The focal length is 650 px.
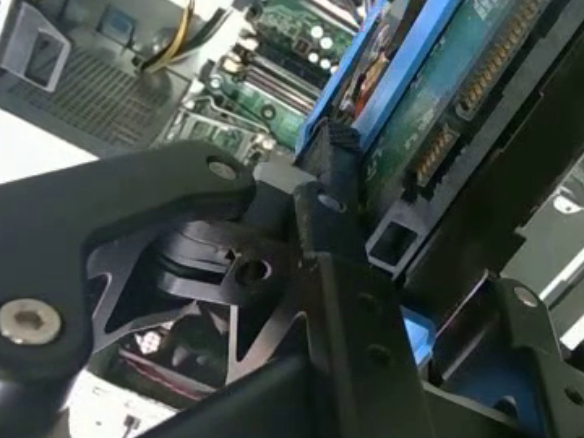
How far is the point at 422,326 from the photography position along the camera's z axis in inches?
5.14

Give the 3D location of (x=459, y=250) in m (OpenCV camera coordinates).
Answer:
(0.034, 0.006, 0.129)

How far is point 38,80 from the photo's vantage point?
1.098ft

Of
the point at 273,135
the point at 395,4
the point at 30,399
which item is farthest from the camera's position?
the point at 273,135

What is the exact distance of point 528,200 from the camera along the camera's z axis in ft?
0.399

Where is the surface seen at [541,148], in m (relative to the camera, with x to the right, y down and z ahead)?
(0.047, -0.013, 0.117)

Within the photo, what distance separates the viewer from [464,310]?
124 mm

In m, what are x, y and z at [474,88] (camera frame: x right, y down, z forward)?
(0.034, -0.024, 0.118)

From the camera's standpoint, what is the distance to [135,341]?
0.433 meters

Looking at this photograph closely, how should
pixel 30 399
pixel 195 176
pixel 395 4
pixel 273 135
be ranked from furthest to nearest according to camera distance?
1. pixel 273 135
2. pixel 395 4
3. pixel 195 176
4. pixel 30 399

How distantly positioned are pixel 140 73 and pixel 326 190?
35.8 cm

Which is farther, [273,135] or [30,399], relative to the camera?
[273,135]

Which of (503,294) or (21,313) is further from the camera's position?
(503,294)

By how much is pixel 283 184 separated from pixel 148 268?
1.25 inches

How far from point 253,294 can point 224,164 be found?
0.023 meters

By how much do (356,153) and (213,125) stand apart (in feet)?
1.070

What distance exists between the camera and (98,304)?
9.6 centimetres

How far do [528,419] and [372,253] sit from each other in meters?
0.052

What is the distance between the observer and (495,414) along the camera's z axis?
90 mm

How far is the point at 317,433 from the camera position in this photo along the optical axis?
73 millimetres

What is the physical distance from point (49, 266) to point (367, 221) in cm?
7.3

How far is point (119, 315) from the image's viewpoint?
10.2 centimetres
